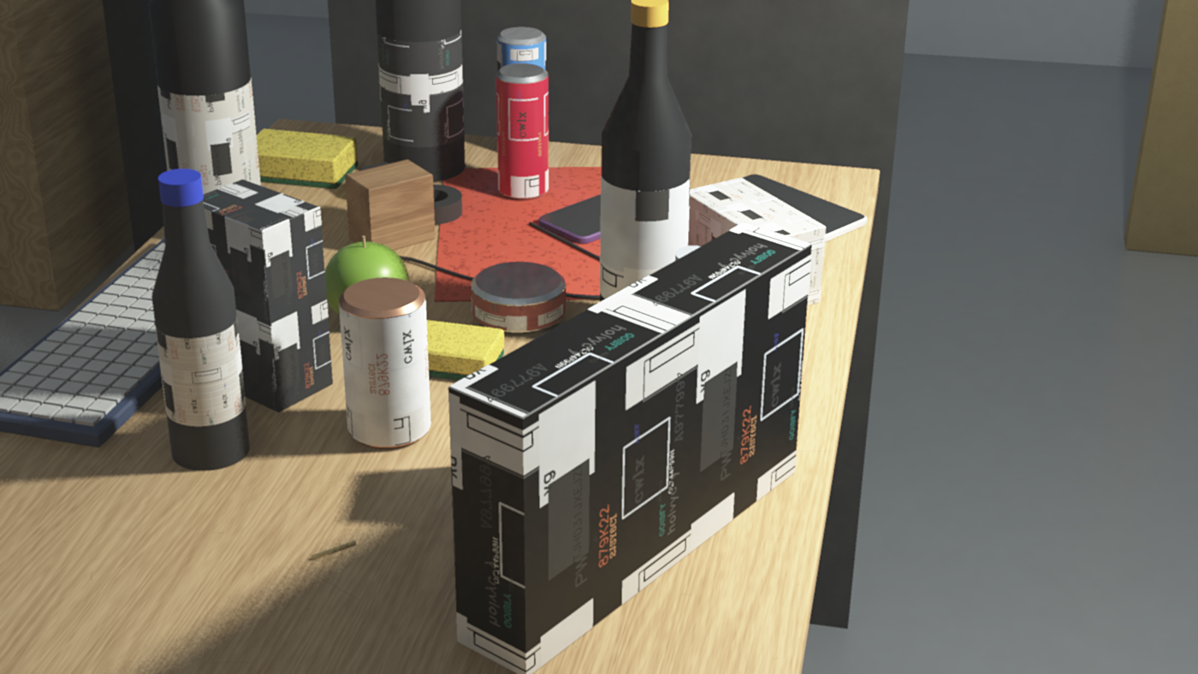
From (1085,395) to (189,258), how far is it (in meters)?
2.13

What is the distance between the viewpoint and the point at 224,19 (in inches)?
61.81

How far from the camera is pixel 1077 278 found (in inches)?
135.03

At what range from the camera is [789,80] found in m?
2.05

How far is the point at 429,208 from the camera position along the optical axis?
1.66m

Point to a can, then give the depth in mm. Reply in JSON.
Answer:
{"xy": [522, 131], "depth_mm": 1726}

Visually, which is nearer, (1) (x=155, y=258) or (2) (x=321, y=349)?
(2) (x=321, y=349)

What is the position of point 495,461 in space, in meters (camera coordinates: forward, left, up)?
(1.025, 0.063, -0.075)

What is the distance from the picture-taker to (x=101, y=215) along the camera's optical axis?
3.38 meters

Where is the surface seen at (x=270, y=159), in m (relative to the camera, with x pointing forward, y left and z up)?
(1.791, 0.347, 0.188)

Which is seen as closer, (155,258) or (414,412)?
(414,412)

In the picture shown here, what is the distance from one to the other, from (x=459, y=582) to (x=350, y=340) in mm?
272

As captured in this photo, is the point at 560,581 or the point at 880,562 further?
the point at 880,562

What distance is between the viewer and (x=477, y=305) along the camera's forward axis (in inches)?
59.23

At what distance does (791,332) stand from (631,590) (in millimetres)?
225

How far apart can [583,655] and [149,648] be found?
284mm

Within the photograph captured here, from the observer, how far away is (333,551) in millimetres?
1205

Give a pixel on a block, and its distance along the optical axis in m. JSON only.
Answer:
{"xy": [391, 204], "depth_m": 1.635}

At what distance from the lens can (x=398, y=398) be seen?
4.289 feet
